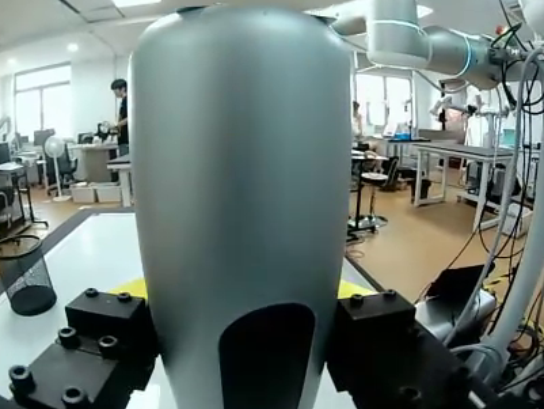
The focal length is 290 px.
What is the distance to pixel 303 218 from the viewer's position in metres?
0.063

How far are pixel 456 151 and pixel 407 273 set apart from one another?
148.3 centimetres

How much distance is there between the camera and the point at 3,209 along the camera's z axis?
4.020ft

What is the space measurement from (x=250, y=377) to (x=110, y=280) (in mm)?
427

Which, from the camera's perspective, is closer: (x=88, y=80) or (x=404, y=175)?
(x=404, y=175)

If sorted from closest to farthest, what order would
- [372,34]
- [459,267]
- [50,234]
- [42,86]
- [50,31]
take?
[372,34] < [50,234] < [459,267] < [50,31] < [42,86]

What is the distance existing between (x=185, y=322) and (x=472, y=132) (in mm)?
6562

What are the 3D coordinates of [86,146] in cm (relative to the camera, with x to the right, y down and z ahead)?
(-274.4, -80.8, 354.8)

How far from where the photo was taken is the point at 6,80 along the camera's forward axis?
3.753 metres

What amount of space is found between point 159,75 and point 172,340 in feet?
0.227

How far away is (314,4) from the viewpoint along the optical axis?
3173mm

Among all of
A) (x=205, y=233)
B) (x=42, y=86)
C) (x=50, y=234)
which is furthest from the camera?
(x=42, y=86)

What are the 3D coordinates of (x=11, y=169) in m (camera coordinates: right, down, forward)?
(-2.288, -0.233, 1.747)

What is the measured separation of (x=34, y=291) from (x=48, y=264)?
17.3 cm

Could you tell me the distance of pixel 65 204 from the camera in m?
3.244

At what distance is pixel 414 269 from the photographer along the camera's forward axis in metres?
1.852

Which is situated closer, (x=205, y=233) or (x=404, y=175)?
(x=205, y=233)

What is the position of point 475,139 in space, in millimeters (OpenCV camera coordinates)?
(4294, -1187, 4782)

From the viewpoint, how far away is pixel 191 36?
5.0cm

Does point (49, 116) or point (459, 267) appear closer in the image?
point (459, 267)

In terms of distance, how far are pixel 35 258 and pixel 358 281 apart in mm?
473

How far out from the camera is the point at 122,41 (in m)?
3.729

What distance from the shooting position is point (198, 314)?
0.065 meters
